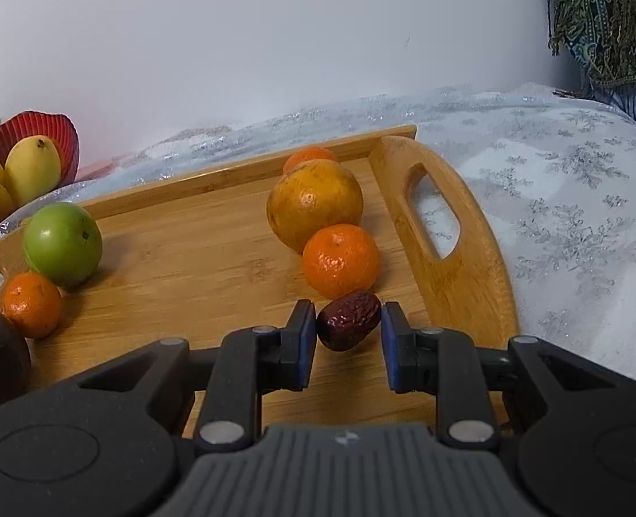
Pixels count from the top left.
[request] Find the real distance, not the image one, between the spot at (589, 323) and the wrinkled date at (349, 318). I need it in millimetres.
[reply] Approx. 117 mm.
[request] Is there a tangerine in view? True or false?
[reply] True.
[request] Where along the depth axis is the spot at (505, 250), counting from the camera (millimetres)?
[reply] Approx. 219 mm.
